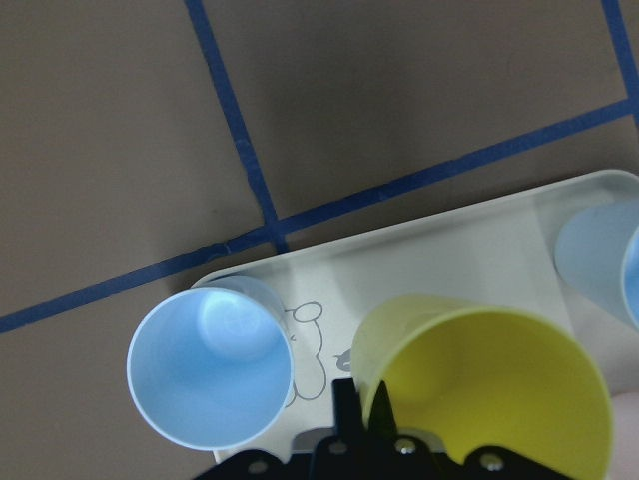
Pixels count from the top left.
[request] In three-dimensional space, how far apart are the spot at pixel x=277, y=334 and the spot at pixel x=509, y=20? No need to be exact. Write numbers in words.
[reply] twenty-four centimetres
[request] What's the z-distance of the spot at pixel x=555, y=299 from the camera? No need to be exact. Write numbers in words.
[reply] twenty-nine centimetres
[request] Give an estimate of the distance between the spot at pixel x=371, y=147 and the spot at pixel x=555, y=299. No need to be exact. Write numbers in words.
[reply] fifteen centimetres
